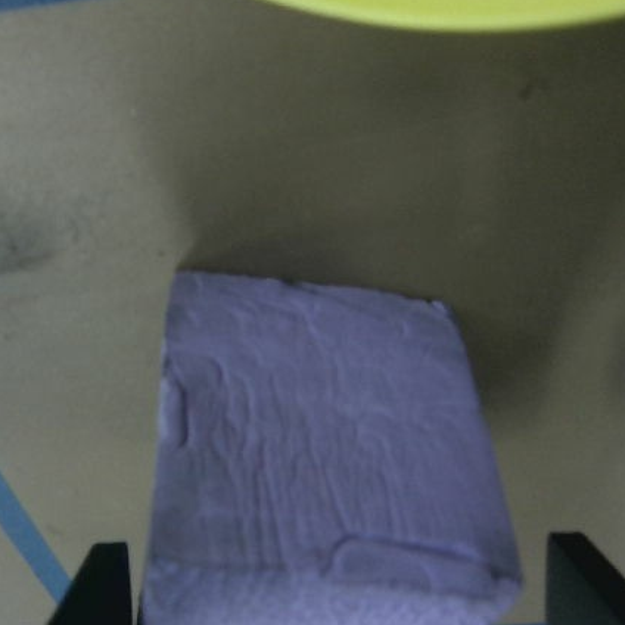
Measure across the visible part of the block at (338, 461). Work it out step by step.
Actual size ≈ 5.6 cm
Edges: (156, 461), (494, 461)
Apparent size = 494 - 156 = 338 px
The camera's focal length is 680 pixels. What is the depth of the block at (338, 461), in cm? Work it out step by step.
Depth = focal length · actual size / apparent size = 680 · 5.6 / 338 = 11.3 cm
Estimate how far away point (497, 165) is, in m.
0.124
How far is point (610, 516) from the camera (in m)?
0.200
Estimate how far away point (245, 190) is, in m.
0.127
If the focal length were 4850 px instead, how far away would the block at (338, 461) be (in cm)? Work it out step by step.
Depth = focal length · actual size / apparent size = 4850 · 5.6 / 338 = 80.4 cm
